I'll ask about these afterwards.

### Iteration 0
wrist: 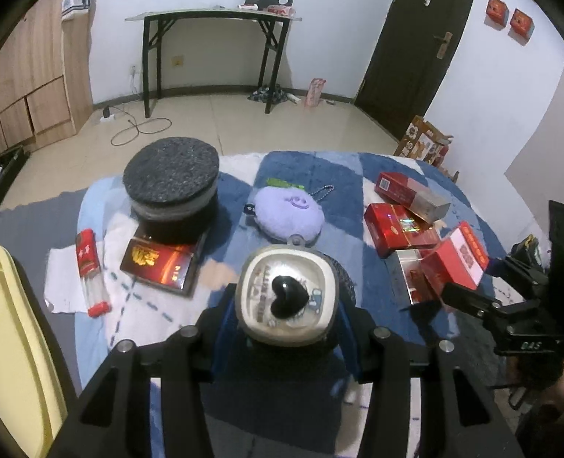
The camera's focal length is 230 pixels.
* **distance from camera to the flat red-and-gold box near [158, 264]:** 14.2 cm

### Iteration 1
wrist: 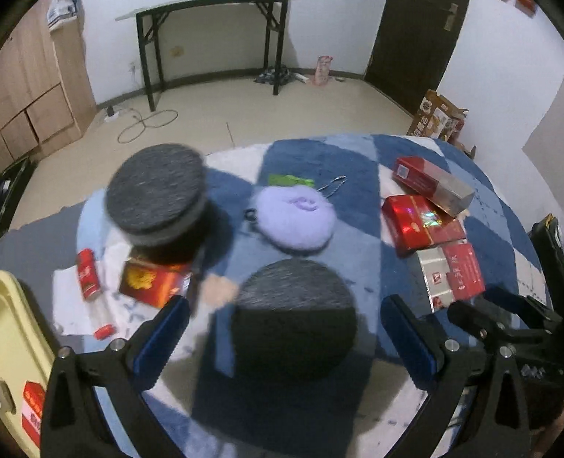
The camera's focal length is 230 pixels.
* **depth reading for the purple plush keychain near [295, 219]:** 16.4 cm
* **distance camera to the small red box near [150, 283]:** 13.1 cm
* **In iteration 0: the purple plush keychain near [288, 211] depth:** 18.7 cm
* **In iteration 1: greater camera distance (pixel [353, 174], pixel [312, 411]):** Pixel [353, 174]

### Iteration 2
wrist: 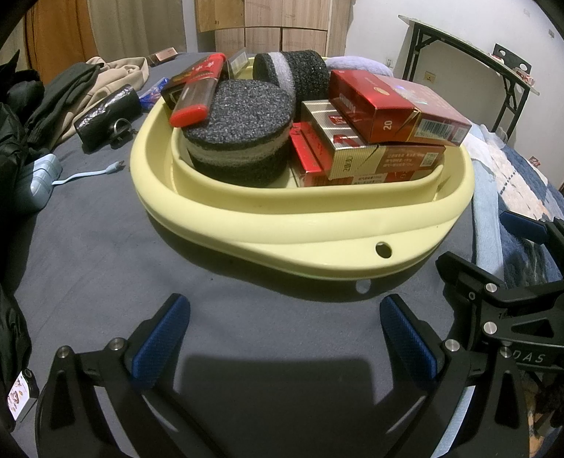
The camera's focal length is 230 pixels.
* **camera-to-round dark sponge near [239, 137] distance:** 9.4 cm
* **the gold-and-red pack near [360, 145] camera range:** 9.9 cm
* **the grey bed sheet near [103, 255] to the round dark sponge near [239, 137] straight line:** 10.9 cm
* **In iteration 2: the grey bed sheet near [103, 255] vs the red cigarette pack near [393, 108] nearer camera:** The red cigarette pack

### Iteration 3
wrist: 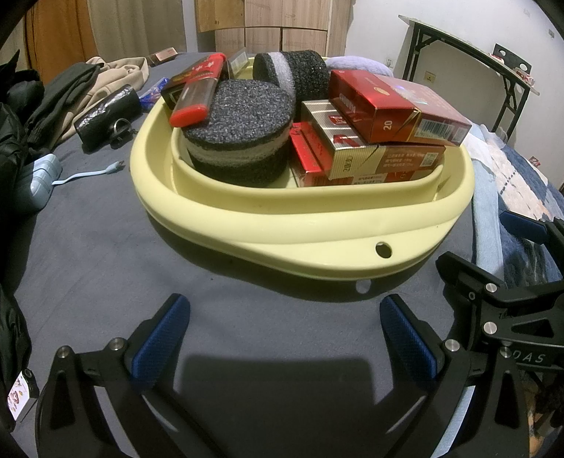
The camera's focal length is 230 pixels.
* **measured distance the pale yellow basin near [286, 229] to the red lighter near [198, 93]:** 8.5 cm
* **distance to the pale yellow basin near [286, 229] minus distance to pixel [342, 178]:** -3.2 cm
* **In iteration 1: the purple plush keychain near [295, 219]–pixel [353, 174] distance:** 11.0 cm
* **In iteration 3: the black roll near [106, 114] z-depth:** 15.4 cm
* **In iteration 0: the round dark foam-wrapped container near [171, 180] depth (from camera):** 12.4 cm
